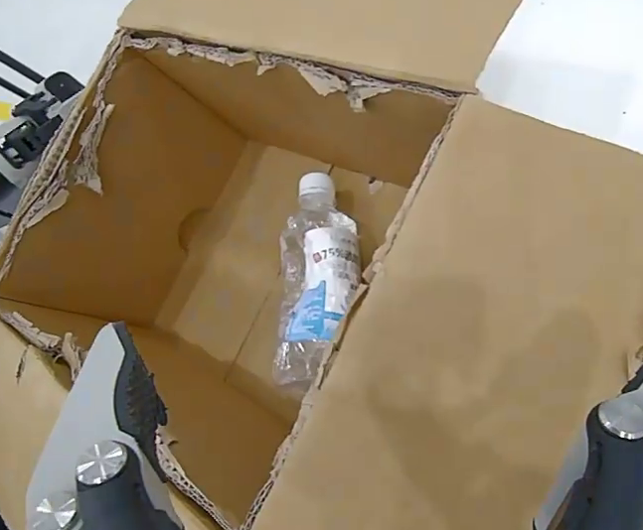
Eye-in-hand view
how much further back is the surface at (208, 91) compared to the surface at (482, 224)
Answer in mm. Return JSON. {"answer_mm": 217}
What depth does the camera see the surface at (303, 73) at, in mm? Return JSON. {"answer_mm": 283}
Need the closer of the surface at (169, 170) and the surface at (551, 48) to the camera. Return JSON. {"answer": "surface at (551, 48)"}
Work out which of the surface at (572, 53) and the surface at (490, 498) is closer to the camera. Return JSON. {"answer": "surface at (490, 498)"}
